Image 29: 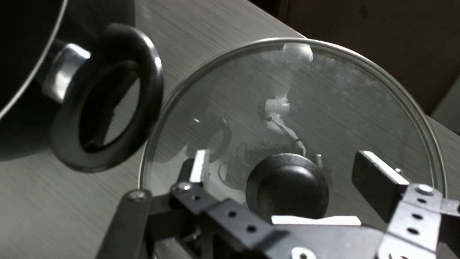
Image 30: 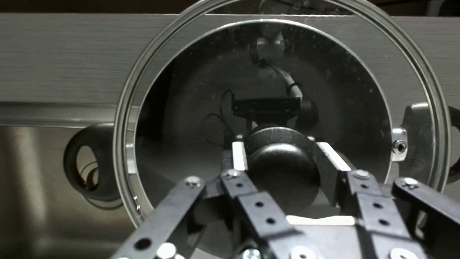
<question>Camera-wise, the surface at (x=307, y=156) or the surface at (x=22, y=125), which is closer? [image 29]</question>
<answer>The surface at (x=22, y=125).</answer>
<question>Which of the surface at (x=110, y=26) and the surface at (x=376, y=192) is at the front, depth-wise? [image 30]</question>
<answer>The surface at (x=376, y=192).</answer>
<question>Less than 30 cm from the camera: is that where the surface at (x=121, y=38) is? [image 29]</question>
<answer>Yes.</answer>
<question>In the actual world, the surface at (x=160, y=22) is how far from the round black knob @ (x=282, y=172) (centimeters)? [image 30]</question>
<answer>26.0 cm.</answer>
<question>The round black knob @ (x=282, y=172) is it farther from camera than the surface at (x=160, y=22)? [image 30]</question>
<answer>No.</answer>
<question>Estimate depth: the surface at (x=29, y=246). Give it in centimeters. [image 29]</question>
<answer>25.4 cm.</answer>
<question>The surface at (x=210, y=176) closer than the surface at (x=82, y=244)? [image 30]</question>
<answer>Yes.</answer>
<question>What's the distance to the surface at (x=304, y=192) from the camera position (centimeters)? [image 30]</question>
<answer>16.0 cm.</answer>
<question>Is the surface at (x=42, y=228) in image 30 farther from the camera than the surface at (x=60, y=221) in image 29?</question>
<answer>Yes.</answer>
